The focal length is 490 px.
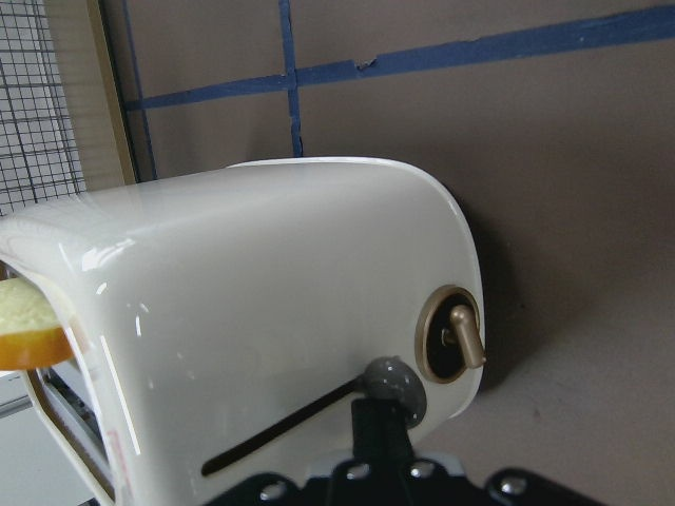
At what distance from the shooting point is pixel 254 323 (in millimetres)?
145

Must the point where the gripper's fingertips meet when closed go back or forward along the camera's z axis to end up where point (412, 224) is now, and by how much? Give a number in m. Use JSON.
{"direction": "forward", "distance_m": 0.036}

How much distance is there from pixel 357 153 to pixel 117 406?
0.184m

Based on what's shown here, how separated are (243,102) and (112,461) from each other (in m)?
0.257

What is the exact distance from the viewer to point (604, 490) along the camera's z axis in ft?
0.697

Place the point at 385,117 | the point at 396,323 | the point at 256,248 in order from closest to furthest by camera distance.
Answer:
the point at 256,248 → the point at 396,323 → the point at 385,117

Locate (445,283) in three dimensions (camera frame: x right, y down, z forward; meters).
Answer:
(0.041, 0.014, 0.198)

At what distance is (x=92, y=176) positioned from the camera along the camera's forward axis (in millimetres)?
596

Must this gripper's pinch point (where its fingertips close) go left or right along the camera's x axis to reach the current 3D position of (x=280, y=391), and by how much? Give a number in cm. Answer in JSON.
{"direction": "left", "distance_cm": 3.0}

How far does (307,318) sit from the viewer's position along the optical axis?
0.513 feet

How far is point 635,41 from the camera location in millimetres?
162

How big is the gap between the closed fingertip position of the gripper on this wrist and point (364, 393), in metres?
0.015

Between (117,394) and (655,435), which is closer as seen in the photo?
(117,394)

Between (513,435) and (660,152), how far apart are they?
0.491 feet

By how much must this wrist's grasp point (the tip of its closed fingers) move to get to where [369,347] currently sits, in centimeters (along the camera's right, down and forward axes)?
(-0.2, -2.6, 1.2)

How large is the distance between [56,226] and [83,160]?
0.496 metres

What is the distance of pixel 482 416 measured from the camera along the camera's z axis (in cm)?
25.3

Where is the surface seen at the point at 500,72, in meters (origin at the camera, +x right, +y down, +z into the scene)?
(0.064, -0.073, 0.199)

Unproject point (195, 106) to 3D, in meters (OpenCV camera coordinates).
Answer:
(-0.120, -0.116, 0.394)

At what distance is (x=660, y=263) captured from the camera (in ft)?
0.569

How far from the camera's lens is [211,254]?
14.9cm

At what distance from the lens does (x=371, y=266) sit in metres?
0.177

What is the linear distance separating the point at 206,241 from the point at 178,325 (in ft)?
0.096

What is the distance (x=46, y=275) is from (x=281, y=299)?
0.075 meters

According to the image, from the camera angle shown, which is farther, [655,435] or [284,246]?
[655,435]

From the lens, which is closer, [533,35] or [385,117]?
[533,35]

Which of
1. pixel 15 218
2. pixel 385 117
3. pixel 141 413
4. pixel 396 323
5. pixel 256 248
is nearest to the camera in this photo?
pixel 141 413
